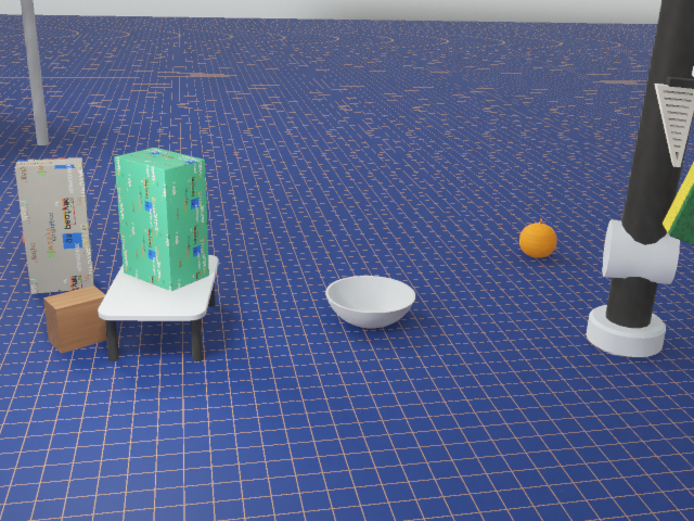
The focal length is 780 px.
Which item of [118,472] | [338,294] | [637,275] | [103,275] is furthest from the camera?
[103,275]

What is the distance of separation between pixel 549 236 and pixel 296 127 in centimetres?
109.2

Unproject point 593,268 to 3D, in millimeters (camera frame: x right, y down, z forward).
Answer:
(409, 13, 1297)

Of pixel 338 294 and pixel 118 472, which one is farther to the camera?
pixel 338 294

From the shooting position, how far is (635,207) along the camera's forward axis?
0.961 metres

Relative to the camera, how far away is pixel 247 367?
96.0 cm

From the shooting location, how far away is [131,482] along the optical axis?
2.462 ft

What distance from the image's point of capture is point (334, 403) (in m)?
0.891

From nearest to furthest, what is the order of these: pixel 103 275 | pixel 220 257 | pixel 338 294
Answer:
pixel 338 294 → pixel 103 275 → pixel 220 257

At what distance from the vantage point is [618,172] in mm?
1879

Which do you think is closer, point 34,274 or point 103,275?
point 34,274

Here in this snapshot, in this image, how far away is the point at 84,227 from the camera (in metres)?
1.122

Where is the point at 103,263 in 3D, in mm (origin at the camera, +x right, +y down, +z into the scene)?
(-390, 4, 1253)

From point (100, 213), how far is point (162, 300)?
0.581m

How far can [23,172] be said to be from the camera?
107.1 cm

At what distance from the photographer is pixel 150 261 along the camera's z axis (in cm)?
99.9

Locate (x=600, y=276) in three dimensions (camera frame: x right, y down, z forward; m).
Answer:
(0.410, 0.025, 1.268)

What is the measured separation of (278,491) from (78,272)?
55.4cm

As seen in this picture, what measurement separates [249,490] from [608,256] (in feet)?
1.753

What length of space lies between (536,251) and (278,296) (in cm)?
45.0

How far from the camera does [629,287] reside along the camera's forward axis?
3.275ft

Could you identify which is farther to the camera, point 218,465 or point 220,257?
point 220,257

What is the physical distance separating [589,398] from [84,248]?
72.1cm
